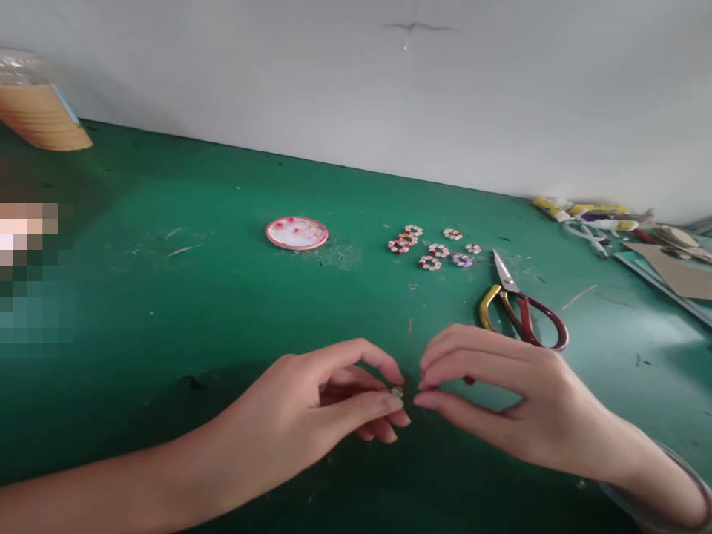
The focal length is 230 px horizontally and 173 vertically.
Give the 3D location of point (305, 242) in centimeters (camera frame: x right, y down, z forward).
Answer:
(-6.3, -4.1, 28.8)

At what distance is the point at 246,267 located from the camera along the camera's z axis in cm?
25.0

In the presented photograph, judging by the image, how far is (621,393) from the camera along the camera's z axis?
0.24 meters

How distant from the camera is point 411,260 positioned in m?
0.31

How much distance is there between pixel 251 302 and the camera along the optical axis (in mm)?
221

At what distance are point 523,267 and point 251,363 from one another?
15.78 inches

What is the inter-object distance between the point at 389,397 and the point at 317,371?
52mm

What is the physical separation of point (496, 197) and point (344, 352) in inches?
23.24

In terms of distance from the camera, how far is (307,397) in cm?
12.6

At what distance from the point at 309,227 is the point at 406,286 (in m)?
0.16

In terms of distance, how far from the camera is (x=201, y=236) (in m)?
0.27

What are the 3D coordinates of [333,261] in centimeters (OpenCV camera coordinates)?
(-2.8, -1.0, 28.3)

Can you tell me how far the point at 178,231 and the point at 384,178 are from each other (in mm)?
381

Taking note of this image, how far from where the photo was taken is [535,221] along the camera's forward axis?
48.4cm

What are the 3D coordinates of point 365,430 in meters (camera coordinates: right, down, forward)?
(0.006, 0.140, 0.148)

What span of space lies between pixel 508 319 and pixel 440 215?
10.10 inches

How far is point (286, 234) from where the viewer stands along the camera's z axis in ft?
0.96

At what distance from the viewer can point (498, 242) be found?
1.279 feet
